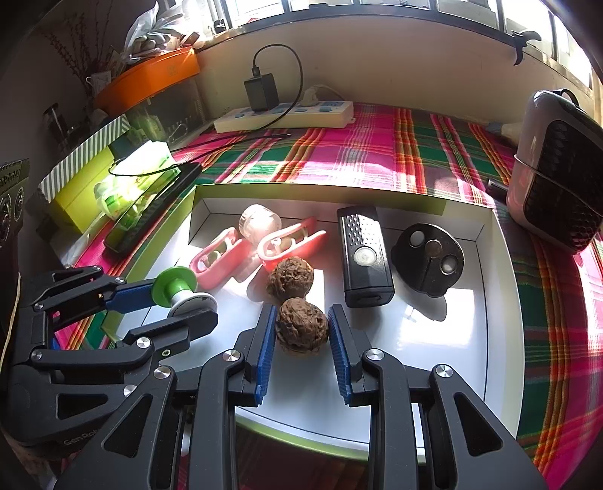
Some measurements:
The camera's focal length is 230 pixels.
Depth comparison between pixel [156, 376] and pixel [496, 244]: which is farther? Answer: pixel [496, 244]
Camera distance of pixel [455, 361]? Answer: 3.9 inches
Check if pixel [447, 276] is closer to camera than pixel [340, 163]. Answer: yes
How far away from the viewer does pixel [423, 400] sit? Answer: 2.4 inches
